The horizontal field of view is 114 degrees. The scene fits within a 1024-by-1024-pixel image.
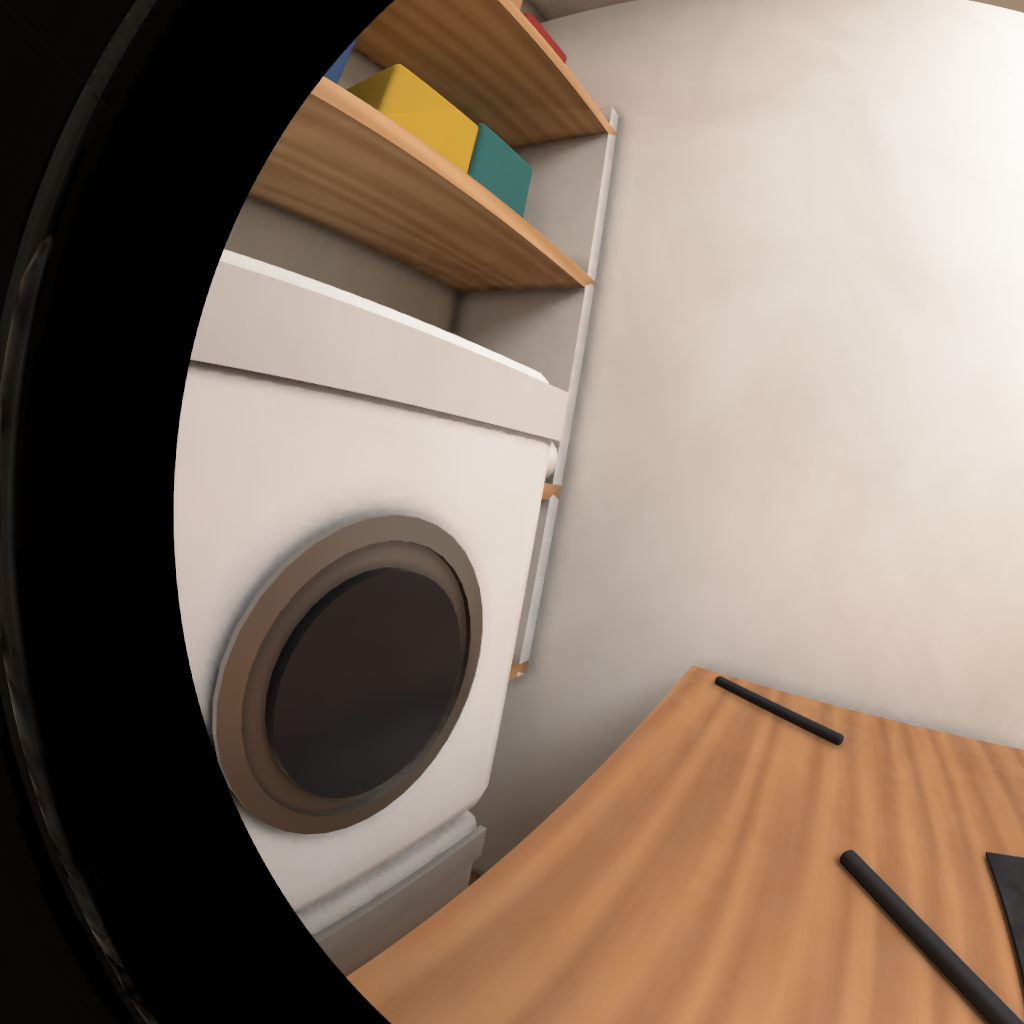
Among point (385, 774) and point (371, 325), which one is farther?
point (385, 774)

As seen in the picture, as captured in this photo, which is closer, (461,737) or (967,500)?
(461,737)

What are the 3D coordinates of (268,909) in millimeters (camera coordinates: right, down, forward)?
(-9, 15, 14)

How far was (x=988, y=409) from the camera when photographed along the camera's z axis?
0.541m

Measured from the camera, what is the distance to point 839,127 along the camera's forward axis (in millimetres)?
625

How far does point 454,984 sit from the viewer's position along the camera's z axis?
0.633ft

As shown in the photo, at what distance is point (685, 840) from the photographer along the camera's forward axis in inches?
13.53

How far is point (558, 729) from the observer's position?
3.126 feet

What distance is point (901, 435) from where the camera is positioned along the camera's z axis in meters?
0.628

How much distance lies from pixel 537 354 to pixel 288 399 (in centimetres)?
74.1

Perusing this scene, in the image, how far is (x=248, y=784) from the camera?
258 millimetres

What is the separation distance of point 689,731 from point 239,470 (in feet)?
1.768

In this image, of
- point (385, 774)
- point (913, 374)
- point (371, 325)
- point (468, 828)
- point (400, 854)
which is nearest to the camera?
point (371, 325)

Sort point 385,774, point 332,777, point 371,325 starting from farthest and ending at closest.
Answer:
1. point 385,774
2. point 332,777
3. point 371,325

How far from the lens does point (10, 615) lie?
0.157m

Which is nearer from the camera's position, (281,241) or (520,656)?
(281,241)

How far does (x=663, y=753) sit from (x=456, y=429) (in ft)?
1.280

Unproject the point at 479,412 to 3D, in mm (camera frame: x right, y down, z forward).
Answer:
(-25, -77, 394)

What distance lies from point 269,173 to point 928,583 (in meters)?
1.120

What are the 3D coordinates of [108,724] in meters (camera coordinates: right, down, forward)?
(-0.028, 0.015, 0.026)

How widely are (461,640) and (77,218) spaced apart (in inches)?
16.04

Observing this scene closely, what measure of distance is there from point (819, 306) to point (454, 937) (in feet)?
3.012

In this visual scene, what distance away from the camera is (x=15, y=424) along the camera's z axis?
5.57 inches
